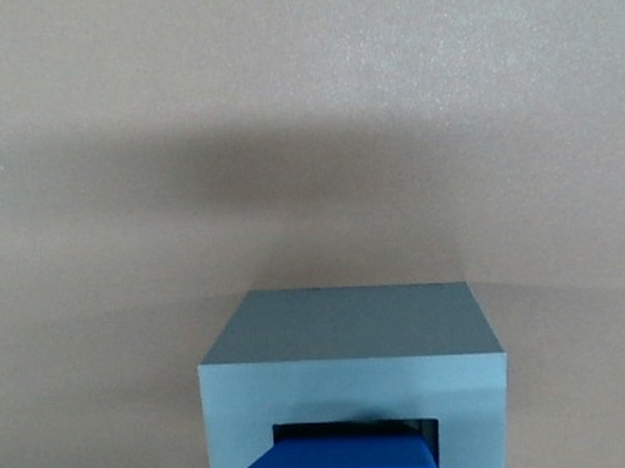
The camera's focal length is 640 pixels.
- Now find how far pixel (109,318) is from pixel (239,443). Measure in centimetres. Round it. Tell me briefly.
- About 10 centimetres apart.
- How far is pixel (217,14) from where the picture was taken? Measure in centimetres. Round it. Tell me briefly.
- About 25 centimetres.
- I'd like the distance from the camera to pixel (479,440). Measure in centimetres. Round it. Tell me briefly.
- I'd say 18 centimetres.
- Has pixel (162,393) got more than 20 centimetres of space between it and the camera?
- Yes.
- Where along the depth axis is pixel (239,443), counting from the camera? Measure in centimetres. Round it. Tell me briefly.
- Pixel (239,443) sits about 19 centimetres away.
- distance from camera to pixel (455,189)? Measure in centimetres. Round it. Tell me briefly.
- Roughly 25 centimetres from the viewpoint.
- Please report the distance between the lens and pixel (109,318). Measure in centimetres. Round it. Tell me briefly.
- Somewhere near 27 centimetres.
